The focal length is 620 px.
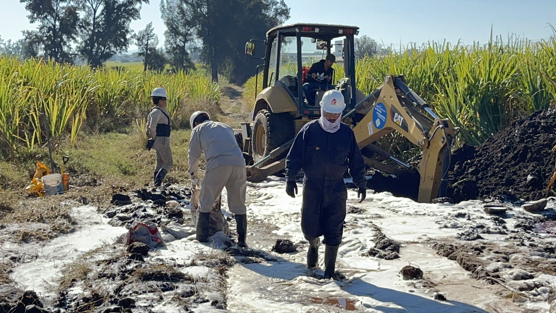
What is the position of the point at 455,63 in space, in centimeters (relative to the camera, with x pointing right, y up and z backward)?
(342, 180, -1201)

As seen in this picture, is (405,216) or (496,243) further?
(405,216)

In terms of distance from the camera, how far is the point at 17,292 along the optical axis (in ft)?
15.3

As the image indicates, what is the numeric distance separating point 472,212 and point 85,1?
173ft

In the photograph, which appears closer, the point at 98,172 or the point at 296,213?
the point at 296,213

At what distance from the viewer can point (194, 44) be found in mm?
58525

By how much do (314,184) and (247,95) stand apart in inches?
1134

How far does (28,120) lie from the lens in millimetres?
12199

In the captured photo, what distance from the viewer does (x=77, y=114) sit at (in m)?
12.5

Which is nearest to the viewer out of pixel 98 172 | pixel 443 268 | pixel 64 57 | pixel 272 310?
pixel 272 310

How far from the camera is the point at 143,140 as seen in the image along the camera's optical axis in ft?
47.3

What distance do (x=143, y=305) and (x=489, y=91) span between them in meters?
7.66

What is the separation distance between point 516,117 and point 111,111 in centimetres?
1144

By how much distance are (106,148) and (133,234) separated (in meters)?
7.78

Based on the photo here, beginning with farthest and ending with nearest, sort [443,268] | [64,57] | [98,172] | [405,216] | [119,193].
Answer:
[64,57] > [98,172] > [119,193] > [405,216] > [443,268]

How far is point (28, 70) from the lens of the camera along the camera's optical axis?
45.0 ft

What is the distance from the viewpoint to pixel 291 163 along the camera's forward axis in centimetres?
553

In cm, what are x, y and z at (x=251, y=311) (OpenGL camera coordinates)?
(-20, -117, -471)

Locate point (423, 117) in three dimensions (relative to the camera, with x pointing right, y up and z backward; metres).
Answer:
(1.93, 0.52, -8.28)

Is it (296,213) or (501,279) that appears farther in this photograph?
(296,213)

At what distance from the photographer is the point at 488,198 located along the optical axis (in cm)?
831

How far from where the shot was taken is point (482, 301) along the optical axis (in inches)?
183

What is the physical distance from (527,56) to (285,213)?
215 inches
